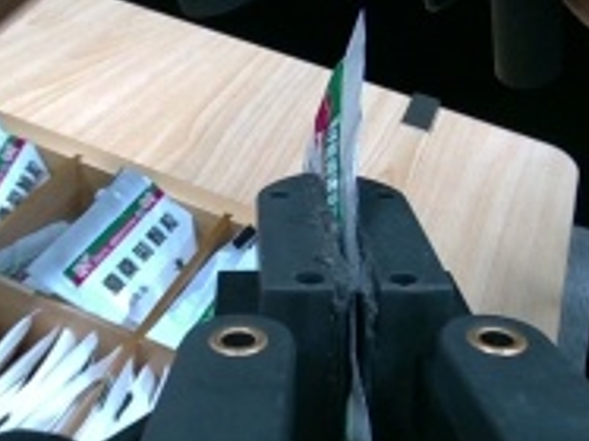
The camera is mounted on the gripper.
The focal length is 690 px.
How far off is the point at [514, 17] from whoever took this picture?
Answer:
23.2 cm
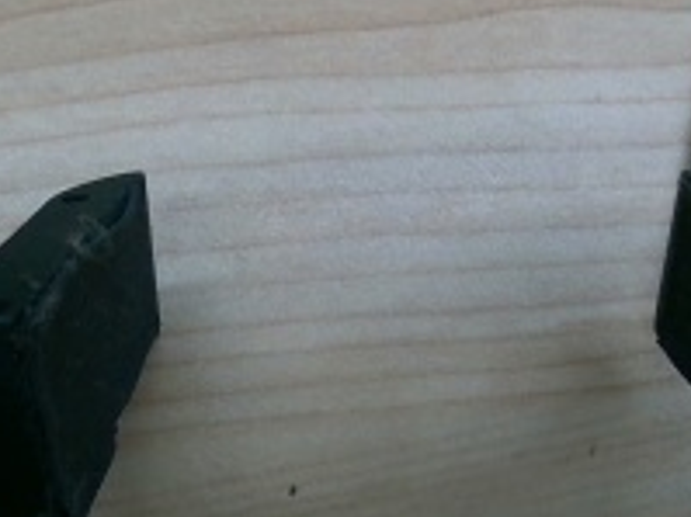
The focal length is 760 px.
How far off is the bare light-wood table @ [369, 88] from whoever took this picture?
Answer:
12.5 cm
